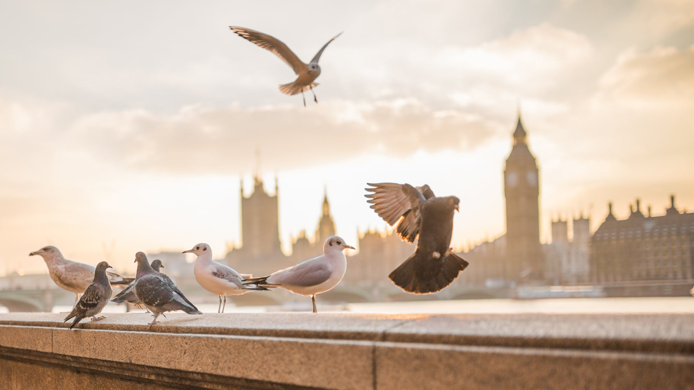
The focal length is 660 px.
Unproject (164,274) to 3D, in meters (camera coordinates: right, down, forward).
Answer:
(-0.93, 0.41, 3.36)

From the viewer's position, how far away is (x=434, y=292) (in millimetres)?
2941

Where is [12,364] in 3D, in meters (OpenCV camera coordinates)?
(-2.04, 1.03, 4.00)

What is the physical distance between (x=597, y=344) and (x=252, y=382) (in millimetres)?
1194

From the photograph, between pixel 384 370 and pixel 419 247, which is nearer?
pixel 384 370

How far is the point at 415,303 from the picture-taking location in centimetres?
7581

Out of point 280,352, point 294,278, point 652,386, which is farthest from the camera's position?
point 294,278

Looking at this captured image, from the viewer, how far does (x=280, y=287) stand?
11.9ft

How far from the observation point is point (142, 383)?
2.81 m

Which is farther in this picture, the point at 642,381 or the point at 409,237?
the point at 409,237

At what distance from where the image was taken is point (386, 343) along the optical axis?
1.92m

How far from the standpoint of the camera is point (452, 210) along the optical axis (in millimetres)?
2904

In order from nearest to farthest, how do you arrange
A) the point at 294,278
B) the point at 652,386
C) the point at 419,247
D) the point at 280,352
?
the point at 652,386 < the point at 280,352 < the point at 419,247 < the point at 294,278

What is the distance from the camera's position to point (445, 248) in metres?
2.88

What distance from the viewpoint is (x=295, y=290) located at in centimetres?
358

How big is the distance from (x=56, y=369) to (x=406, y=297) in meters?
70.7

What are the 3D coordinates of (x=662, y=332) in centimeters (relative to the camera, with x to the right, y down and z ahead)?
(76, 33, 157)

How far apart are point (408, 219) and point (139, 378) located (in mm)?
1393

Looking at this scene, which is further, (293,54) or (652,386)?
(293,54)

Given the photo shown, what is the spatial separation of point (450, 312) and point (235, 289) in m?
1.73

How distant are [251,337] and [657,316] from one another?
1.29 m

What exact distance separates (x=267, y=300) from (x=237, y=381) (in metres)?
62.5

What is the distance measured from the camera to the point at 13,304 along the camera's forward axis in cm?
4425
